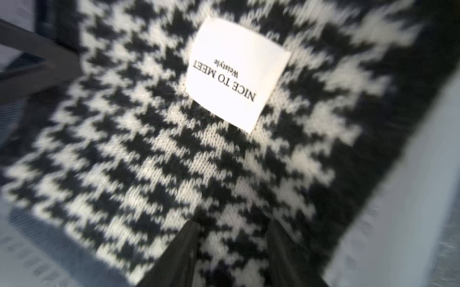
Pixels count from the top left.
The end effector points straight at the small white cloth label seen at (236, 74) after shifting 0.1 inches to the right and 3.1 inches up.
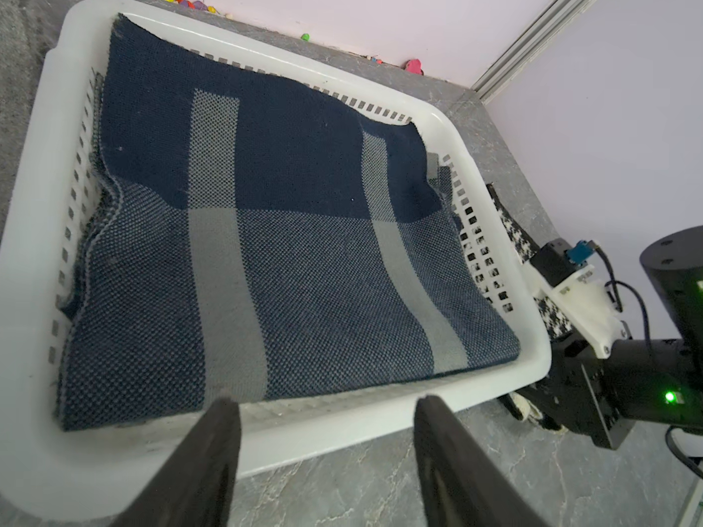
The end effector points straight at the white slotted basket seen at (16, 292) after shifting 4.5 inches to the left and 0.4 inches up.
